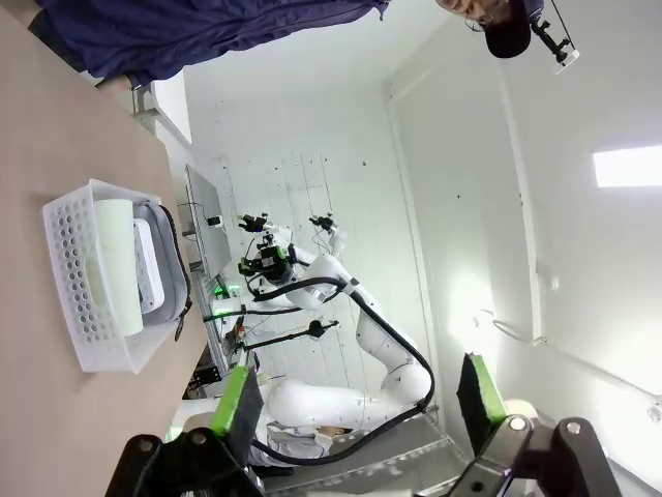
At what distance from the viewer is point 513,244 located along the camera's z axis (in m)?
2.326

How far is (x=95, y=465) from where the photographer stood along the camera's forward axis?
306 mm

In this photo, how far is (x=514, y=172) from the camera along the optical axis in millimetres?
2161

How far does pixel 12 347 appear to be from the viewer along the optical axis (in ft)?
0.770

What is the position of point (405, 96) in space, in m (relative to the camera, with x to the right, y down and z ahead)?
(0.694, -1.461, 3.230)

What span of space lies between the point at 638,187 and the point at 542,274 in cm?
91.0

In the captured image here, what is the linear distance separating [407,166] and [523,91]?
172.0 centimetres

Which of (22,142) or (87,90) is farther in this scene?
(87,90)

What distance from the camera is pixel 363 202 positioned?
358.0 cm

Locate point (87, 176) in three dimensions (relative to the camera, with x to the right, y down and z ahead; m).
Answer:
(-0.353, -0.112, 0.455)

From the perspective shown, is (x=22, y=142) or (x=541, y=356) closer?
(x=22, y=142)

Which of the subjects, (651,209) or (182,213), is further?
(182,213)

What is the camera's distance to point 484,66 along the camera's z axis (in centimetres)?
214.4

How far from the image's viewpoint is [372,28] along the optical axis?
2405 mm

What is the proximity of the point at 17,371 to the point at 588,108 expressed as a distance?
2.140 meters

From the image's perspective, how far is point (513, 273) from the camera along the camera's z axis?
7.798 feet

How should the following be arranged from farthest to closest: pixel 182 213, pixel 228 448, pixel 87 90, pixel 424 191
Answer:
pixel 424 191 > pixel 182 213 > pixel 87 90 > pixel 228 448

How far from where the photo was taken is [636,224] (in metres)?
1.332

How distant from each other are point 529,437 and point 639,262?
188.0 centimetres

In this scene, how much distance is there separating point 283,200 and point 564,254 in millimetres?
2415

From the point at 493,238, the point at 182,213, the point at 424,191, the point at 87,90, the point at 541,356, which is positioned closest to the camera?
the point at 87,90

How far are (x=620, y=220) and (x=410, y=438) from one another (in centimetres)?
288.3

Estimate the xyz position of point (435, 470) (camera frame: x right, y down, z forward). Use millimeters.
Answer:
(968, 1998, 2977)
